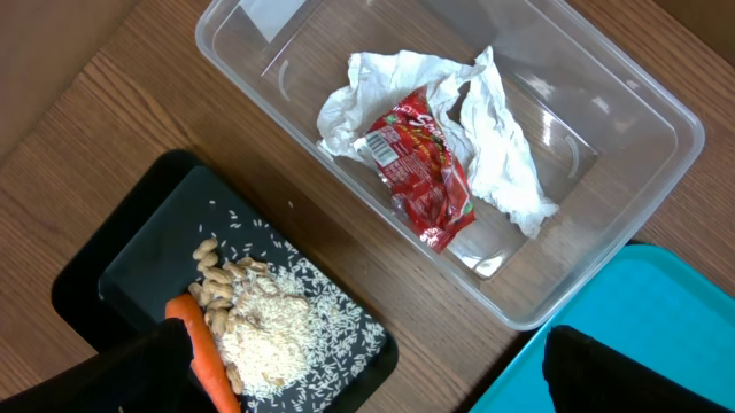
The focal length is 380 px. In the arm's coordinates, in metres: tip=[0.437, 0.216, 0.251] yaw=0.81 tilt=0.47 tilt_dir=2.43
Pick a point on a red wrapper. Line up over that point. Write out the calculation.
Red wrapper: pixel (404, 141)
Spot straight below the gripper: (375, 248)
Error right in the picture ≈ 0.023 m
Error up in the picture ≈ 0.090 m
Picture right, in the arm's axes = (cos(yaw), sin(yaw)) = (cos(0.81), sin(0.81)) = (0.689, 0.724)
Picture up, in the arm's axes = (-sin(yaw), cos(yaw)) = (-0.724, 0.689)
Move = error right · picture right + error up · picture up = 0.023 · (0.689, 0.724) + 0.090 · (-0.724, 0.689) = (-0.049, 0.079) m
Target = tip + move = (0.437, 0.216) + (-0.049, 0.079) = (0.388, 0.295) m
Length of the move = √((-0.049)² + 0.079²) = 0.093 m
Lined up already (within 0.02 m)? 0.093 ≥ 0.02, so no
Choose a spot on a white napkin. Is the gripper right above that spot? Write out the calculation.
White napkin: pixel (488, 143)
Spot straight below the gripper: (375, 248)
Error right in the picture ≈ 0.096 m
Error up in the picture ≈ 0.092 m
Picture right, in the arm's axes = (cos(yaw), sin(yaw)) = (cos(0.81), sin(0.81)) = (0.689, 0.724)
Picture up, in the arm's axes = (-sin(yaw), cos(yaw)) = (-0.724, 0.689)
Move = error right · picture right + error up · picture up = 0.096 · (0.689, 0.724) + 0.092 · (-0.724, 0.689) = (0.000, 0.133) m
Target = tip + move = (0.437, 0.216) + (0.000, 0.133) = (0.437, 0.349) m
Length of the move = √(0.000² + 0.133²) = 0.133 m
Lined up (within 0.02 m)? 0.133 ≥ 0.02, so no
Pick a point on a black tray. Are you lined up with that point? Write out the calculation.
Black tray: pixel (139, 241)
Spot straight below the gripper: (375, 248)
Error right in the picture ≈ -0.228 m
Error up in the picture ≈ 0.004 m
Picture right, in the arm's axes = (cos(yaw), sin(yaw)) = (cos(0.81), sin(0.81)) = (0.689, 0.724)
Picture up, in the arm's axes = (-sin(yaw), cos(yaw)) = (-0.724, 0.689)
Move = error right · picture right + error up · picture up = -0.228 · (0.689, 0.724) + 0.004 · (-0.724, 0.689) = (-0.160, -0.162) m
Target = tip + move = (0.437, 0.216) + (-0.160, -0.162) = (0.277, 0.054) m
Length of the move = √((-0.160)² + (-0.162)²) = 0.228 m
Lined up (within 0.02 m)? 0.228 ≥ 0.02, so no
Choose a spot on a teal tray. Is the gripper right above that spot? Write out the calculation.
Teal tray: pixel (649, 308)
Spot straight below the gripper: (375, 248)
Error right in the picture ≈ 0.248 m
Error up in the picture ≈ -0.051 m
Picture right, in the arm's axes = (cos(yaw), sin(yaw)) = (cos(0.81), sin(0.81)) = (0.689, 0.724)
Picture up, in the arm's axes = (-sin(yaw), cos(yaw)) = (-0.724, 0.689)
Move = error right · picture right + error up · picture up = 0.248 · (0.689, 0.724) + (-0.051) · (-0.724, 0.689) = (0.208, 0.144) m
Target = tip + move = (0.437, 0.216) + (0.208, 0.144) = (0.645, 0.360) m
Length of the move = √(0.208² + 0.144²) = 0.253 m
Lined up (within 0.02 m)? 0.253 ≥ 0.02, so no
